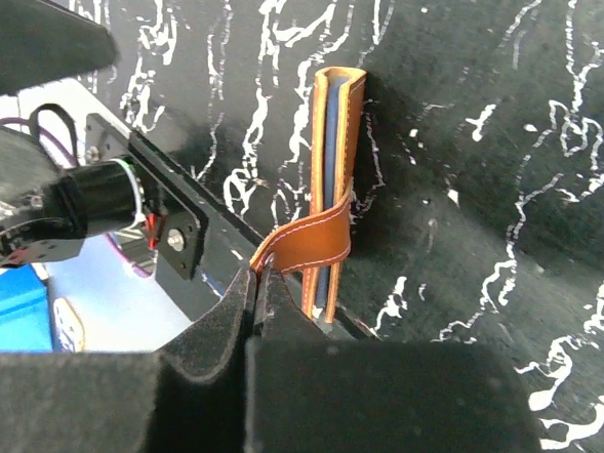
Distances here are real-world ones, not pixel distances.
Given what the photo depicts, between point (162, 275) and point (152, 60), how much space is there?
19.4 cm

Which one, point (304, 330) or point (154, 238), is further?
point (154, 238)

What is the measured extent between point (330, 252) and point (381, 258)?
0.083 metres

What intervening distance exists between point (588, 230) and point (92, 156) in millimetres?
433

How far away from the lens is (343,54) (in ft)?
0.740

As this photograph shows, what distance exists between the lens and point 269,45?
10.10 inches

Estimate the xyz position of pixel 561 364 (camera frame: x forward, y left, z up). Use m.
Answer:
(0.193, -0.110, -0.059)

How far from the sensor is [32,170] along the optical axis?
11.1 cm

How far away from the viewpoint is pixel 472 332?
0.712 ft

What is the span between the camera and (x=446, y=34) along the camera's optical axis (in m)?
0.190

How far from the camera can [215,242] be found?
0.350 m

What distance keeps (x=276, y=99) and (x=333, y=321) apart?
0.461 ft

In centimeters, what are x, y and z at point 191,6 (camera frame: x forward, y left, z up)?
(29.4, 7.5, 14.8)

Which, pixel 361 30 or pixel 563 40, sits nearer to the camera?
pixel 563 40

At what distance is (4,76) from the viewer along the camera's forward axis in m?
0.174

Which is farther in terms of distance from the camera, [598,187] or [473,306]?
[473,306]

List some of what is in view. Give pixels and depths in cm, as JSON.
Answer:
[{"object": "card holder", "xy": [331, 179], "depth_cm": 17.8}]

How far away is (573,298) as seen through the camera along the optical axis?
18.3 cm
